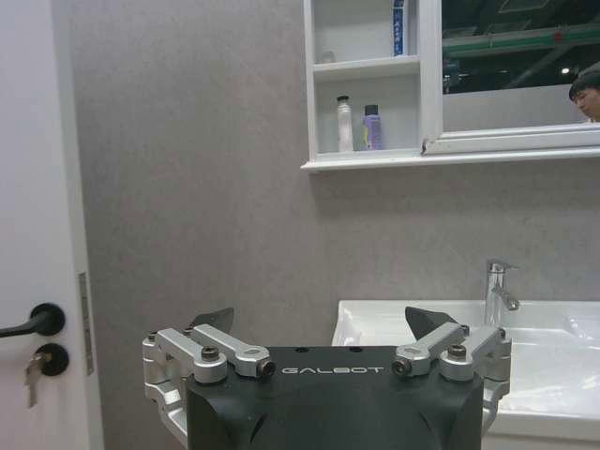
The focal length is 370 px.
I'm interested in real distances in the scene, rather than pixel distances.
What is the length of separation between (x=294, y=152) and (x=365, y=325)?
0.495 metres

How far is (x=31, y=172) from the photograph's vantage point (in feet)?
1.696

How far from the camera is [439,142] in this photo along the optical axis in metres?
0.832

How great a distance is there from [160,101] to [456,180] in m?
0.836

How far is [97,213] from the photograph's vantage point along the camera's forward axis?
43.22 inches

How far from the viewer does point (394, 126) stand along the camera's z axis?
37.58 inches

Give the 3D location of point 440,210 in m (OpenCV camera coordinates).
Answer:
(0.358, -0.049, 0.952)

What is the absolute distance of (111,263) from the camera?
1.106 meters

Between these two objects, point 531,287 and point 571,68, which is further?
point 531,287

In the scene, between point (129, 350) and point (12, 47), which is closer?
point (12, 47)

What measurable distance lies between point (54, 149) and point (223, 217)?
0.552 m

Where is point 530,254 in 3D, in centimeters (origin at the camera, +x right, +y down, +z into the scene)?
(58.2, 6.4, 93.3)

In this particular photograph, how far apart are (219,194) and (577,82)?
912 mm

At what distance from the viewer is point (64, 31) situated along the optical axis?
0.506 meters

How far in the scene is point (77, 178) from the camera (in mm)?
542

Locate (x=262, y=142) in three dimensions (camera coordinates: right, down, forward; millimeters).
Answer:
(-107, -240, 1009)

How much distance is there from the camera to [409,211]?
3.165 feet

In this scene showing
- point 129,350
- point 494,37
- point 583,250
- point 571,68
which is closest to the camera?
point 494,37

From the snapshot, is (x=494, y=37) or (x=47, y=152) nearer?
(x=47, y=152)

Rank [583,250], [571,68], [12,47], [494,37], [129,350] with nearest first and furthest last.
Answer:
[12,47] → [494,37] → [571,68] → [583,250] → [129,350]

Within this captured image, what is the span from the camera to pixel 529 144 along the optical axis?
807 millimetres

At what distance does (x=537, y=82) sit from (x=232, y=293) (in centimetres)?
93.7

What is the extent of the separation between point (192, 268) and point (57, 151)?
60.4cm
